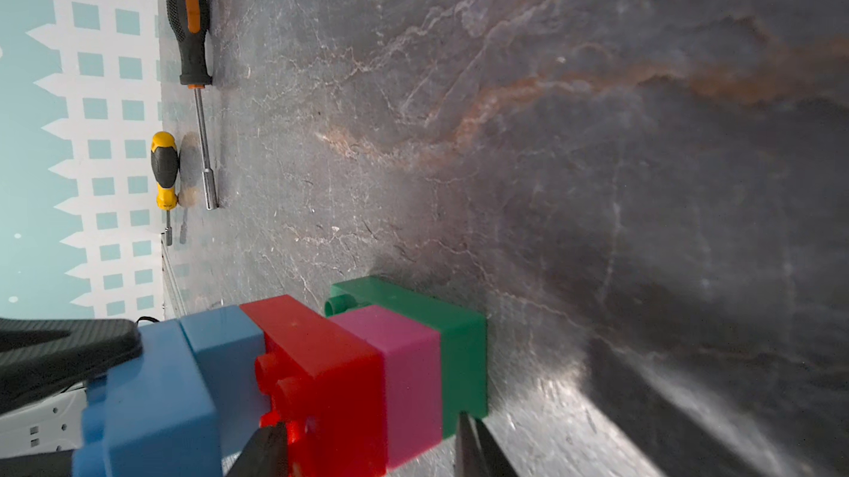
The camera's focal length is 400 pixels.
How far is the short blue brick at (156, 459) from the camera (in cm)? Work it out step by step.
Physical size ≈ 2.9 cm
Edges: (73, 465), (220, 455)
Size in the image = √((220 - 73)² + (465 - 455)²) = 147 px
Depth = focal length · physical size / size in the image = 400 · 2.9 / 147 = 7.9 cm
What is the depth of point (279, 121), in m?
0.236
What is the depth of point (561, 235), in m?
0.099
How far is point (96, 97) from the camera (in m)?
0.600
